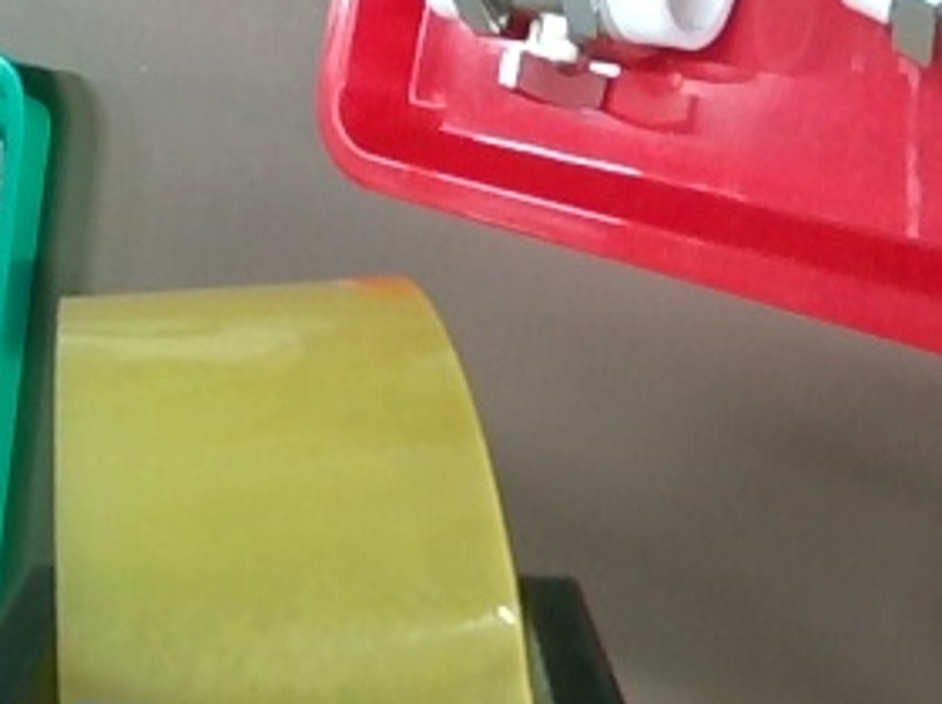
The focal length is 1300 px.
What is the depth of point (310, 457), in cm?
15.6
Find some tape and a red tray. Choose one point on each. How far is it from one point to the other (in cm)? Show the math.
Tape: pixel (293, 635), depth ≈ 14.4 cm
Red tray: pixel (806, 172), depth ≈ 38.4 cm
Gap in the image plane ≈ 14.1 cm
Depth gap = 38.4 − 14.4 = 24.0 cm
Straight-line distance = √(gap in the image plane² + depth gap²) = √(14.1² + 24.0²) = 27.8 cm
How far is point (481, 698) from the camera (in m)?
0.14
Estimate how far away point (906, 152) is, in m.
0.36
